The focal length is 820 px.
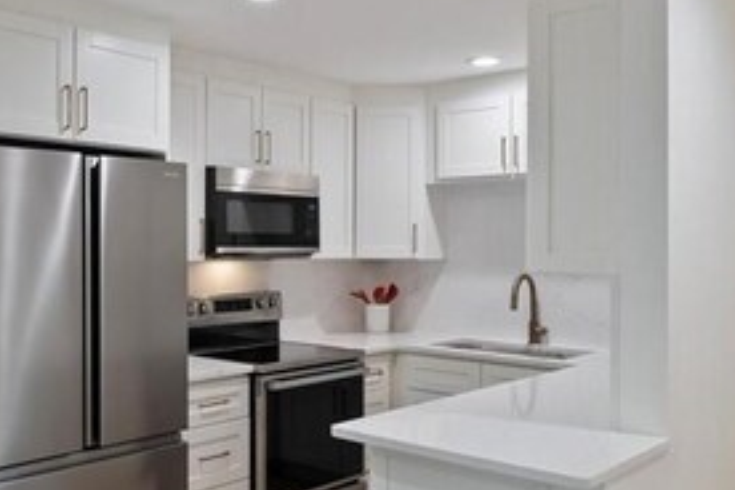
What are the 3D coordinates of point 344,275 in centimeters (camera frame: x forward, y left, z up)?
(520, 17, -19)

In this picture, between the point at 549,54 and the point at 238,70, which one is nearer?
the point at 549,54

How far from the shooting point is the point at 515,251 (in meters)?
4.98

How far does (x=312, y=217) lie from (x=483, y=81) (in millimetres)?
1249

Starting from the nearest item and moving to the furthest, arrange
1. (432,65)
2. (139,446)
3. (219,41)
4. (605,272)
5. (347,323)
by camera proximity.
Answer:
1. (605,272)
2. (139,446)
3. (219,41)
4. (432,65)
5. (347,323)

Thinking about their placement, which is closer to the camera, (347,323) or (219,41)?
(219,41)

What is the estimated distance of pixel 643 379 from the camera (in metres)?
2.44

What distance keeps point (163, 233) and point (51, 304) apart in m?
0.54

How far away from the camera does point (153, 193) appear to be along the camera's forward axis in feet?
9.84

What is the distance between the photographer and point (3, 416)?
2.56m

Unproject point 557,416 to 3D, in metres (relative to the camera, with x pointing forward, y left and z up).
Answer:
(2.68, -0.58, -0.54)

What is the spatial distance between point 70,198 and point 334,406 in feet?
5.94

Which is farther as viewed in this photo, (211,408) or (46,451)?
(211,408)

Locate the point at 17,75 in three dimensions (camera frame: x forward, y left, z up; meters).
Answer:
(2.71, 1.24, 0.60)

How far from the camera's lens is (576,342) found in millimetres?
4772

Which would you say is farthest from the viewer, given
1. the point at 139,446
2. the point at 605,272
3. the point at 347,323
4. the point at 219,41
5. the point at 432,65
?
the point at 347,323

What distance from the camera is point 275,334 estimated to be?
4.51 meters

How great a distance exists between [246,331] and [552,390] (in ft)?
5.82

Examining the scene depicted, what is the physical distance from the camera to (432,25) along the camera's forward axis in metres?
3.49

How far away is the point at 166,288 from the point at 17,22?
111cm

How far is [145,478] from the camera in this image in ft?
9.84

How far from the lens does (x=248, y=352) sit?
13.5ft

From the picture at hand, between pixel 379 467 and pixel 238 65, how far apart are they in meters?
2.33
